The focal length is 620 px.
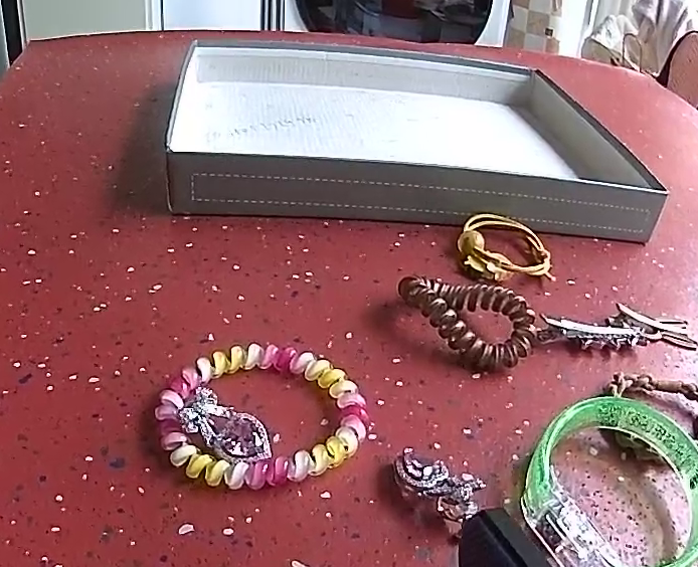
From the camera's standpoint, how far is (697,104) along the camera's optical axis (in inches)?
40.65

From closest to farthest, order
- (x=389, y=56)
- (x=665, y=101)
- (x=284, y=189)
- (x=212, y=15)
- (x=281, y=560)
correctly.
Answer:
(x=281, y=560)
(x=284, y=189)
(x=389, y=56)
(x=665, y=101)
(x=212, y=15)

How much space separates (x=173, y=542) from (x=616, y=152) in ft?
1.238

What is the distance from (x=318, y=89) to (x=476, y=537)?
413 millimetres

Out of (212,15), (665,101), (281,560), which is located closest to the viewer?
(281,560)

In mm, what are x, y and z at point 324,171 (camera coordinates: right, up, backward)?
(-11, 54, -298)

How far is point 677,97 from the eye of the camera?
0.683 meters

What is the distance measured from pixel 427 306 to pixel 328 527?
0.099m

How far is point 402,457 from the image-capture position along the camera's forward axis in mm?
198

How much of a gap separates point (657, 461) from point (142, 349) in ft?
0.693

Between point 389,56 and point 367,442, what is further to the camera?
point 389,56

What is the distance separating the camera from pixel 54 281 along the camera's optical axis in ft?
0.840

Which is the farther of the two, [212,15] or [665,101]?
[212,15]

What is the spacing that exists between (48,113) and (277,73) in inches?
6.99

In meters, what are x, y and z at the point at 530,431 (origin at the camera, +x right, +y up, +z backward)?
(0.071, -0.054, -0.224)

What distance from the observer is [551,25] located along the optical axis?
1.534 meters

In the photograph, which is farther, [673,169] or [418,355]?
[673,169]

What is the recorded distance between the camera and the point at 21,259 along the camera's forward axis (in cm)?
26.7

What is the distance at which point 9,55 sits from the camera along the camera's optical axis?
105.9 cm

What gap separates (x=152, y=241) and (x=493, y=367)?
0.167 meters

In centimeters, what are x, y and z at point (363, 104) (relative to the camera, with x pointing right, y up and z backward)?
(1.5, 13.3, -45.1)

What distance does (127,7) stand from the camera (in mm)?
1051

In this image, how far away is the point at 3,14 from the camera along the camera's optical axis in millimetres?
1003
